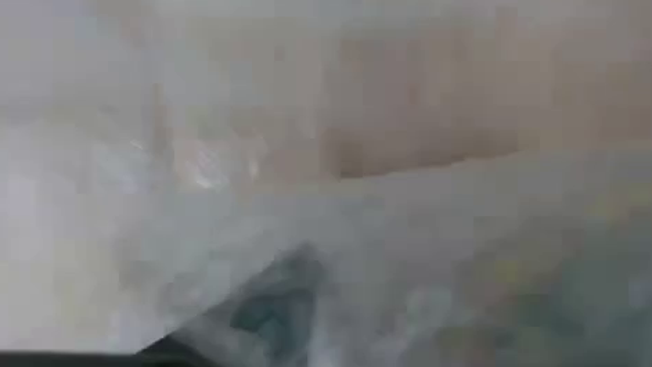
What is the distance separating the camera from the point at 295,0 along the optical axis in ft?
0.543

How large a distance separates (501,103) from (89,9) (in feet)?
0.517

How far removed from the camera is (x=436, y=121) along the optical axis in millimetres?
175

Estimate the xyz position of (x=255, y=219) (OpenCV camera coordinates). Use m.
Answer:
(-0.026, 0.013, 0.169)

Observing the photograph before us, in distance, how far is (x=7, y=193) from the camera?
163 millimetres

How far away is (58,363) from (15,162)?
6.18 inches

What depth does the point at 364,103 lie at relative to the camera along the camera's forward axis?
0.172m

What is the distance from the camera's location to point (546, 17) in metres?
0.175

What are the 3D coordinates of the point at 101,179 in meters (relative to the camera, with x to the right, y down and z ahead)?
(-0.081, -0.002, 0.166)

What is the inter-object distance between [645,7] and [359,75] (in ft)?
0.406

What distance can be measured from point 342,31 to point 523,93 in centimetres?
7.7

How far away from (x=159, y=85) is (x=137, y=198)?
0.042 metres

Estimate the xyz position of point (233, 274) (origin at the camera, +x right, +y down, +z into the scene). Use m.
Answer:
(-0.034, 0.034, 0.168)

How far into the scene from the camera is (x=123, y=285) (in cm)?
16.9

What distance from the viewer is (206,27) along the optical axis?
6.44 inches

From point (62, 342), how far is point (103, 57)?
0.106 meters

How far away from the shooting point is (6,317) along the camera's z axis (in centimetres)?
16.7

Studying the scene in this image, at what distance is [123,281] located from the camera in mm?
169
